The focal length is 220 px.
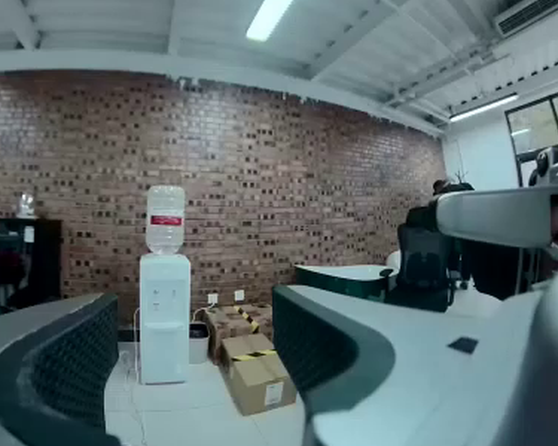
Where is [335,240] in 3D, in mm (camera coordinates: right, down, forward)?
(644, 199, 2706)

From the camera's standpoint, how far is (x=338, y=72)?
106.17 inches

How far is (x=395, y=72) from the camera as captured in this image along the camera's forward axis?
2763mm

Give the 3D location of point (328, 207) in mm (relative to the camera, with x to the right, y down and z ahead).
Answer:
(552, -167, 2632)

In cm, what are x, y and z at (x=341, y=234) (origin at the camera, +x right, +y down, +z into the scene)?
(72.5, 13.6, 275.4)

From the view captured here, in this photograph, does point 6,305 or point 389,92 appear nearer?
point 6,305

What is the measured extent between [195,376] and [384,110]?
403.0cm

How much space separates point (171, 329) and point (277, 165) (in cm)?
172.8

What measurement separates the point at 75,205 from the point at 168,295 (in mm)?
1088

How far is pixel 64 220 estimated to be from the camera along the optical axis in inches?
49.09

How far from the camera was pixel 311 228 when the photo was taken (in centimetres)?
251.3

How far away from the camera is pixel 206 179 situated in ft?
6.15

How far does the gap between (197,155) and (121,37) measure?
1.49m

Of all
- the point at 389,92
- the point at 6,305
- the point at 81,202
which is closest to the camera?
the point at 6,305

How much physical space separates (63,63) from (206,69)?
1.44 metres

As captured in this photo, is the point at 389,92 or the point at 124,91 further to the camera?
the point at 389,92

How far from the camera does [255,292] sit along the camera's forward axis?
2.19 metres

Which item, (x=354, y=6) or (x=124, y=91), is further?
(x=354, y=6)

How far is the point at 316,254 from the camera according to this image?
256.1 centimetres

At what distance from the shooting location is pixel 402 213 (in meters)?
3.47

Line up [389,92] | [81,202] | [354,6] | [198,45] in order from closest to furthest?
[81,202]
[354,6]
[198,45]
[389,92]

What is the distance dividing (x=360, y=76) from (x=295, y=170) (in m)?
1.83

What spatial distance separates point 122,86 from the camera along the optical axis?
140.3 cm
